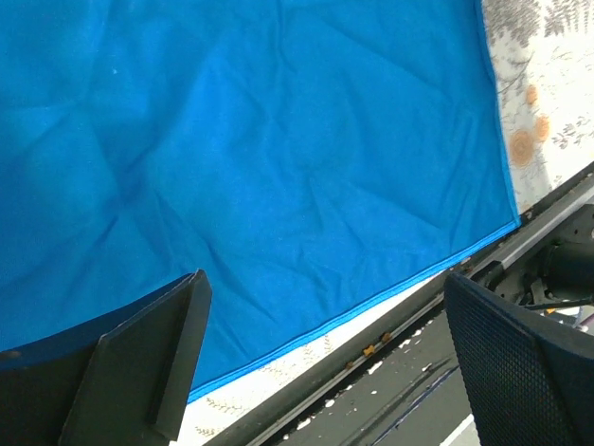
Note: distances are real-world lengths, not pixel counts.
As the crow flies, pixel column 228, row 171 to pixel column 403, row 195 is 14.9 cm.
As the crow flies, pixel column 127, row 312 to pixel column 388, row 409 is 30.4 cm.
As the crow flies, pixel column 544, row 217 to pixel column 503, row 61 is 17.4 cm.
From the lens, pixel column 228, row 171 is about 27.0 cm away.
